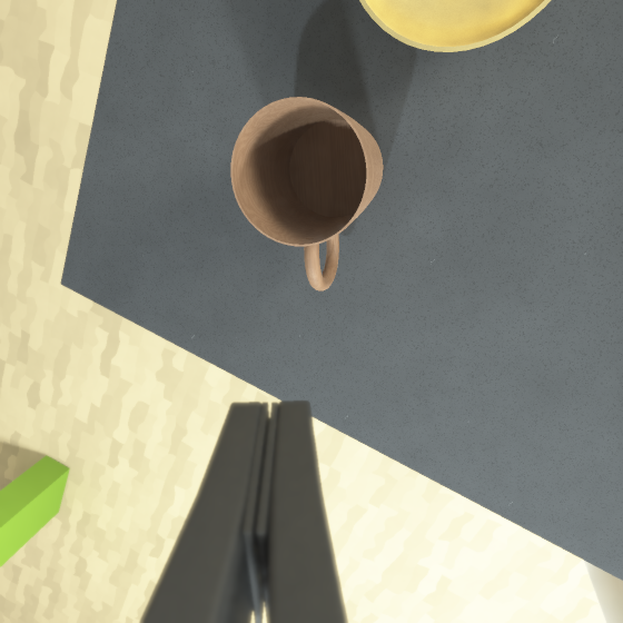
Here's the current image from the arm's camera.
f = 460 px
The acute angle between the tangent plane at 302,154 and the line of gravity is 90 deg.
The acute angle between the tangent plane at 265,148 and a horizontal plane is 88 deg.
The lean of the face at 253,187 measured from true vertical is 1 deg.
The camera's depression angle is 66 deg.
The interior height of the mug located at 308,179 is 10.6 cm.
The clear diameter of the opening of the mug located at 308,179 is 8.1 cm.
